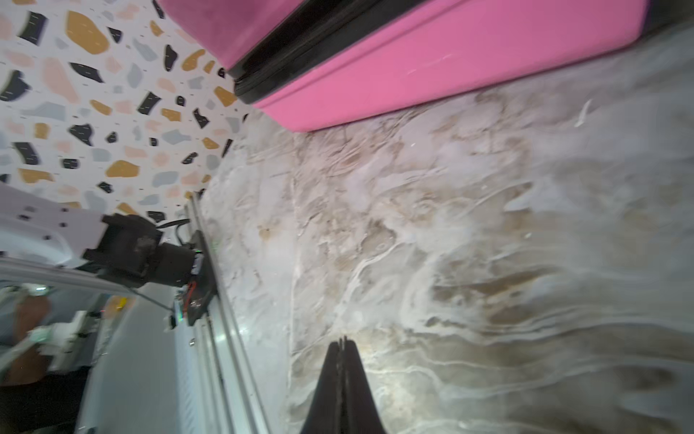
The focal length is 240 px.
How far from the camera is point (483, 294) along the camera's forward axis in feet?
0.474

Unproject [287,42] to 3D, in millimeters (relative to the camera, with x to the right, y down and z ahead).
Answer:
(-47, -142, 214)

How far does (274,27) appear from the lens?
20.9 cm

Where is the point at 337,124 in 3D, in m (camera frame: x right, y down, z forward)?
(-0.006, -0.106, 0.307)

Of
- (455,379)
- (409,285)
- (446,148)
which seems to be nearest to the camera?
(455,379)

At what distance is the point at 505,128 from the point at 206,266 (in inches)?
17.18

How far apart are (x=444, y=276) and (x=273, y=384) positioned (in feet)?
0.605

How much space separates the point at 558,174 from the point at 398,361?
145 mm

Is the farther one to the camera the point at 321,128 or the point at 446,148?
the point at 321,128

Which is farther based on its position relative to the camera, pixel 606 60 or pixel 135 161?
pixel 135 161

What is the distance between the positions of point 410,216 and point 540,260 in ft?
0.281

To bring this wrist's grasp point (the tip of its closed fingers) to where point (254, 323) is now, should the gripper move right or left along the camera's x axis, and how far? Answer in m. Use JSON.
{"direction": "left", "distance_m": 0.102}

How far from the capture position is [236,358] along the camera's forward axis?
278 millimetres

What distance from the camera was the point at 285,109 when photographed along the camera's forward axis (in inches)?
11.30

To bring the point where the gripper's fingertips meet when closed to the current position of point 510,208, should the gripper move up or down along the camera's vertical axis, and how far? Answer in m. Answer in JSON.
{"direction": "up", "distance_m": 0.055}

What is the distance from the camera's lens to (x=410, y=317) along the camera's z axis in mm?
167

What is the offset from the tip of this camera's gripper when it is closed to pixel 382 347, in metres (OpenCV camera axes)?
(0.028, 0.036, 0.077)

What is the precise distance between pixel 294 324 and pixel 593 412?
205mm

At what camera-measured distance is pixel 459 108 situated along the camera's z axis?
203 mm

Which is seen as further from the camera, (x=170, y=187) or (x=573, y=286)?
(x=170, y=187)

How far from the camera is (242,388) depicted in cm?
25.5

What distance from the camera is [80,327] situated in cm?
94.7

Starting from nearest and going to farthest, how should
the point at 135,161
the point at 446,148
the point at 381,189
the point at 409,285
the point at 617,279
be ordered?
1. the point at 617,279
2. the point at 409,285
3. the point at 446,148
4. the point at 381,189
5. the point at 135,161

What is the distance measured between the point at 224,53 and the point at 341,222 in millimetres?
212

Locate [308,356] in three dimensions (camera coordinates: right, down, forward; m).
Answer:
(-0.029, 0.115, 0.212)

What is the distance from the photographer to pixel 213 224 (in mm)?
482

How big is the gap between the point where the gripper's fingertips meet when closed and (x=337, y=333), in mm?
114
